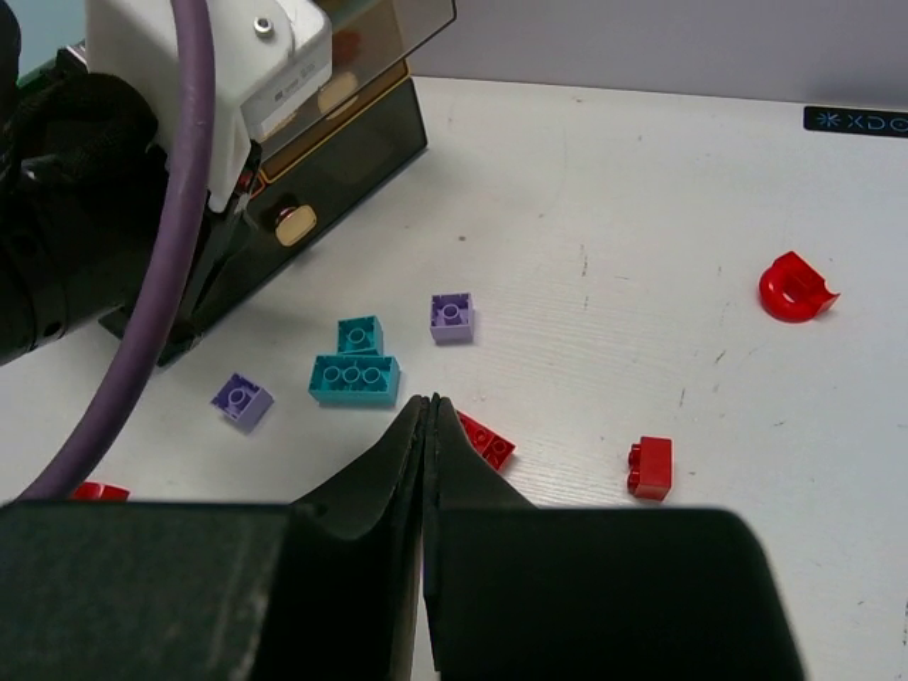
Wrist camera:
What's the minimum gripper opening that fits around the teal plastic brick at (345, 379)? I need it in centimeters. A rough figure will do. approximately 4 cm
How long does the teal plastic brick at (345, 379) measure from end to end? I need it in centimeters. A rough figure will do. approximately 7 cm
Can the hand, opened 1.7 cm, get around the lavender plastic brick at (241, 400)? no
